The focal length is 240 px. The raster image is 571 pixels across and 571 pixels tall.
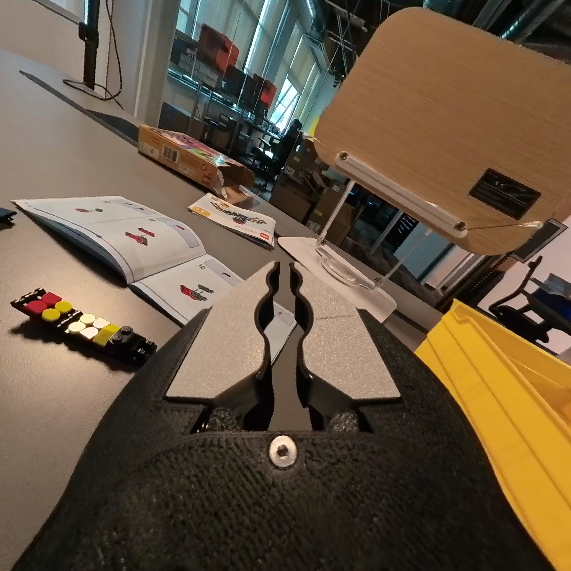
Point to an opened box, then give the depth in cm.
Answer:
(185, 158), 43.2 cm

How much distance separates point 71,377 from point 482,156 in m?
0.484

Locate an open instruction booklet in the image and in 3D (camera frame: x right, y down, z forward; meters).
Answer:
(123, 235), at (-0.145, -0.045, 0.215)

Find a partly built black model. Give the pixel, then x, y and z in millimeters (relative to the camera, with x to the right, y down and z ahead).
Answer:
(83,324), at (-125, 24, 148)

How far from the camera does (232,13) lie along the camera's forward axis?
3.717 meters

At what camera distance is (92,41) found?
0.621 metres

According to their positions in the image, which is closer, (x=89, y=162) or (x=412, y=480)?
(x=412, y=480)

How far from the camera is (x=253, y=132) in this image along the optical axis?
4908 millimetres

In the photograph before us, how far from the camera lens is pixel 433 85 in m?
0.336

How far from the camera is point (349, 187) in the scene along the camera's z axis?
0.405 m

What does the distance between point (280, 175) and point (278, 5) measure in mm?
3503

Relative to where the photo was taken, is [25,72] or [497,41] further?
[25,72]

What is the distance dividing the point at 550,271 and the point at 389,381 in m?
4.972

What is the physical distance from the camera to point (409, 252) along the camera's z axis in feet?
1.369

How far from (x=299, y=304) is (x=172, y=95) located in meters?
4.643

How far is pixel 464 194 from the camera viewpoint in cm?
33.1

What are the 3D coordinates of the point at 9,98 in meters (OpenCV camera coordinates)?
(-0.419, -0.283, 0.363)

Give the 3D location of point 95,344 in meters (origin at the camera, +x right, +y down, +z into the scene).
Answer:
(-0.114, 0.036, 0.144)

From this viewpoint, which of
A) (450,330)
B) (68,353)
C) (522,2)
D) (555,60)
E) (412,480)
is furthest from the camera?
(522,2)

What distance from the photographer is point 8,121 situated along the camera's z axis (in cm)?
31.1

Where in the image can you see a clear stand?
[432, 123]

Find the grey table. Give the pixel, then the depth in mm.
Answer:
[61, 154], 311 mm
